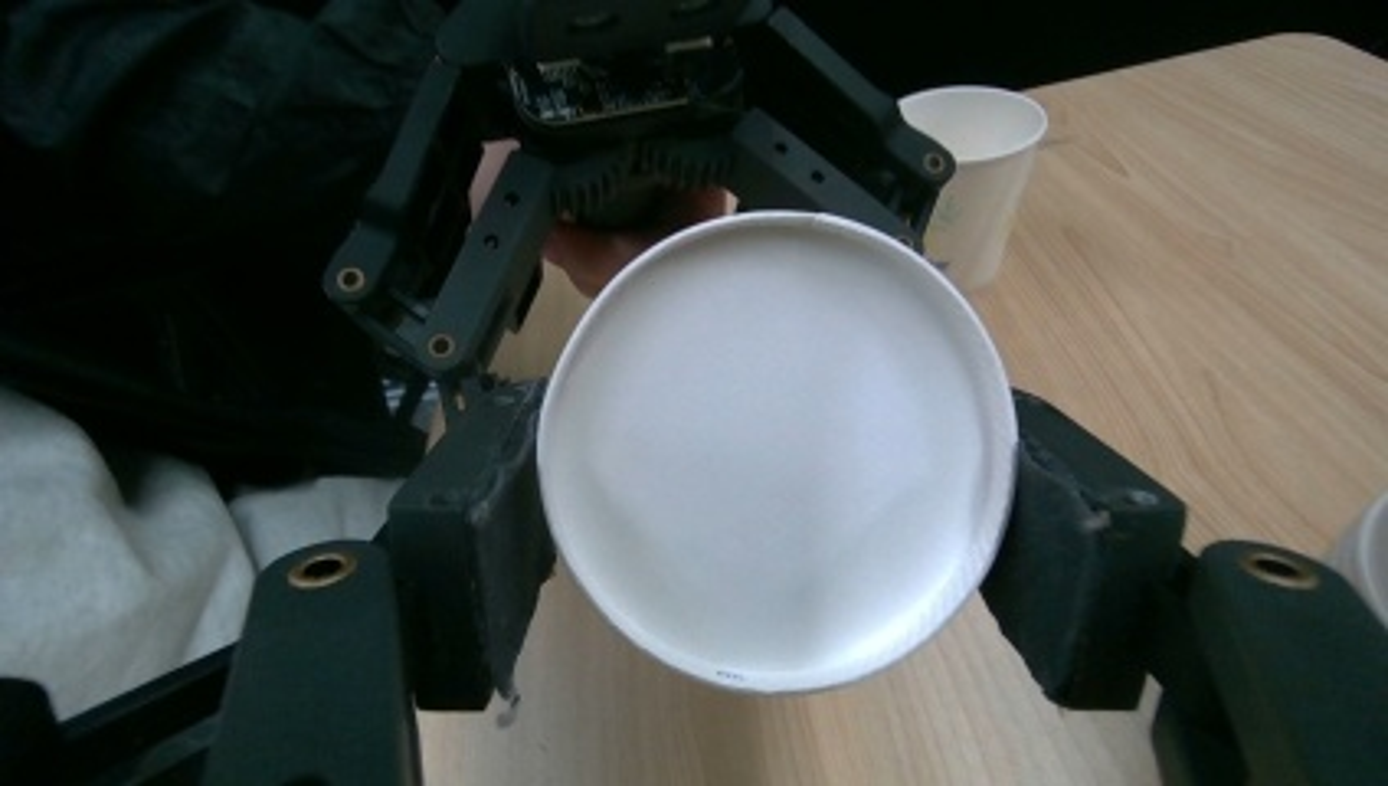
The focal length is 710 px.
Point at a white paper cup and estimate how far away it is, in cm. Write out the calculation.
Location: (986, 122)
Opposite edges: (969, 86), (1000, 267)
Size in pixels = sqrt((1000 - 969)^2 + (267 - 86)^2) = 184 px
Real size: about 8.9 cm
Depth = focal length * real size / size in pixels = 710 * 8.9 / 184 = 34.3 cm
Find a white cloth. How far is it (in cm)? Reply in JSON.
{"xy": [132, 555], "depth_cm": 25.7}
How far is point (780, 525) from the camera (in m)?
0.09
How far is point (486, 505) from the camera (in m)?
0.07
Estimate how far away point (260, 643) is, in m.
0.06
